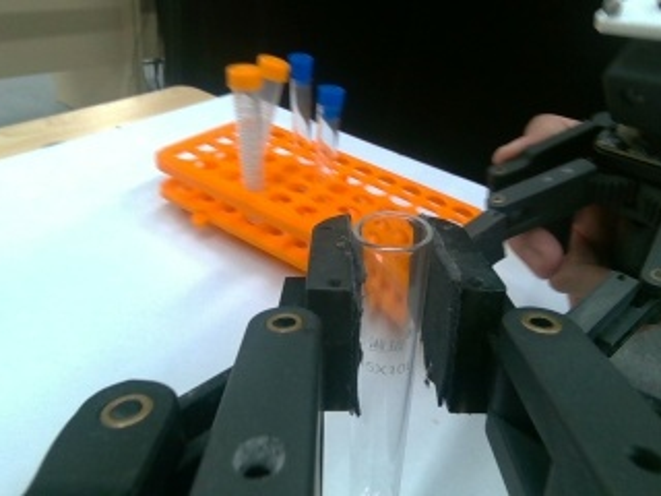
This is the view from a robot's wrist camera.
Prompt: Quick check: how far is point column 226, row 246 from the orange plastic tube rack at column 315, row 203?
Response: About 7.8 cm, straight-line.

Prompt: How far does the camera sit from the orange plastic tube rack at column 315, row 203?
Response: Close to 32.4 cm.

Prompt: From point column 443, row 261, how far is point column 571, row 238?
Response: Roughly 16.5 cm in a straight line.

Prompt: Say which is nearer to the lens: point column 571, row 238 or point column 443, row 261.
Response: That's point column 443, row 261.

